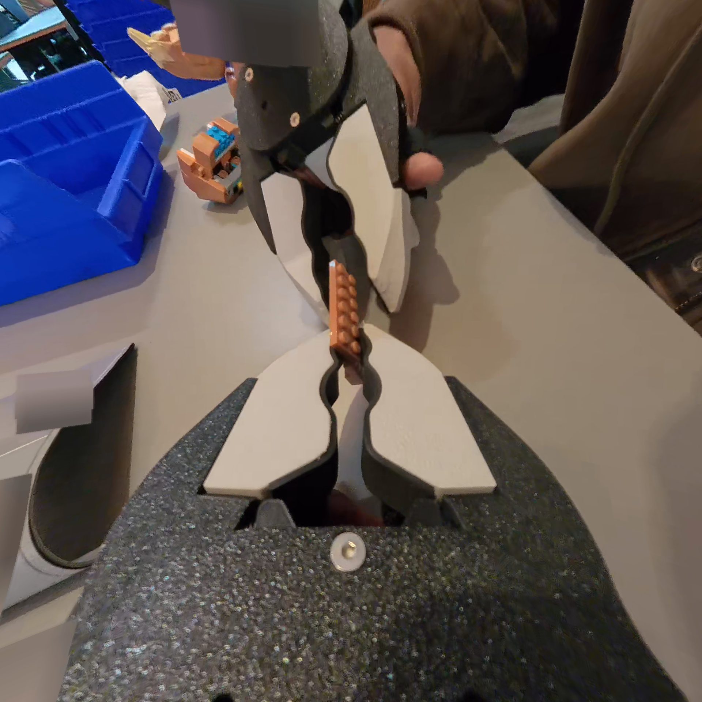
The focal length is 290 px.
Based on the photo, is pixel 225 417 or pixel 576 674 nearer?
pixel 576 674

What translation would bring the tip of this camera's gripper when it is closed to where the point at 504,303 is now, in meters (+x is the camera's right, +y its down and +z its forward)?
(0.097, -0.020, 0.041)

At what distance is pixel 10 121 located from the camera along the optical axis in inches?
12.69

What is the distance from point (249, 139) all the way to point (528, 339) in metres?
0.193

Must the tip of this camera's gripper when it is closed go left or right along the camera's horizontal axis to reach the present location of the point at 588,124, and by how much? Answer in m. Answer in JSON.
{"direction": "right", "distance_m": 0.144}

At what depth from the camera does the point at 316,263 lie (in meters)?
0.160

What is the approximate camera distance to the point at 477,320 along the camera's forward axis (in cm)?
18.3

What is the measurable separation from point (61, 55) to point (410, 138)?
4.900 meters

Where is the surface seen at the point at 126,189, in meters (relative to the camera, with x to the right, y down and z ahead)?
(-0.206, -0.149, 0.271)

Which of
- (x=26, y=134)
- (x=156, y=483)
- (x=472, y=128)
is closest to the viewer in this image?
(x=156, y=483)

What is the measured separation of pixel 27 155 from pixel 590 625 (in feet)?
1.913

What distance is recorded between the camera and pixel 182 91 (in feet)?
2.161

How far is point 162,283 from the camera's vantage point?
0.263 metres

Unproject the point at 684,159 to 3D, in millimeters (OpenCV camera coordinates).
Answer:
(165, -95, 146)

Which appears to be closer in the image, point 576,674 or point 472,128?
point 576,674

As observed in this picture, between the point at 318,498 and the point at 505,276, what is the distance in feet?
0.608

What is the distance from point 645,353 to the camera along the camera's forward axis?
0.154m

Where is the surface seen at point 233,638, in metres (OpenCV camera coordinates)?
(-0.016, 0.040, 0.041)

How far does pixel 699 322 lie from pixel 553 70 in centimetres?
23.7

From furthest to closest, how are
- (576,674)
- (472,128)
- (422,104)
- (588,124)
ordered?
(472,128)
(422,104)
(588,124)
(576,674)

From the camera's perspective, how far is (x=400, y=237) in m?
0.136

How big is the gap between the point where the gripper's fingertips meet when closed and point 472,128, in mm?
256

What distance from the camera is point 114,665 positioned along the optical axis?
0.039 m

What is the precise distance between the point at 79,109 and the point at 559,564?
52.8 centimetres

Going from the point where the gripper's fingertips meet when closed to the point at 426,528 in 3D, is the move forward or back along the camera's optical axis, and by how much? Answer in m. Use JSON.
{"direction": "back", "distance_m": 0.091}

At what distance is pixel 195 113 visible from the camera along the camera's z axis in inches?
18.15
